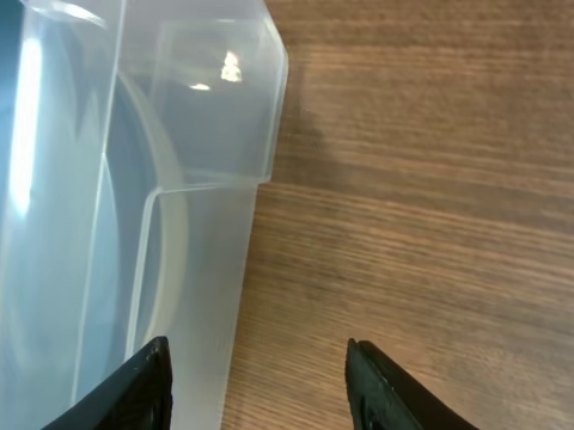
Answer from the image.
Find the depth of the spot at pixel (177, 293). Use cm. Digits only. 18
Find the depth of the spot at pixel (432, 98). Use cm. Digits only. 17
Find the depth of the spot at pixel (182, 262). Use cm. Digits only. 18
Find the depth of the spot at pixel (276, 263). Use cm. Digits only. 19
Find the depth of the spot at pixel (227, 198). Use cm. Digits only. 19
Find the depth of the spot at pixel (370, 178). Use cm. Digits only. 17
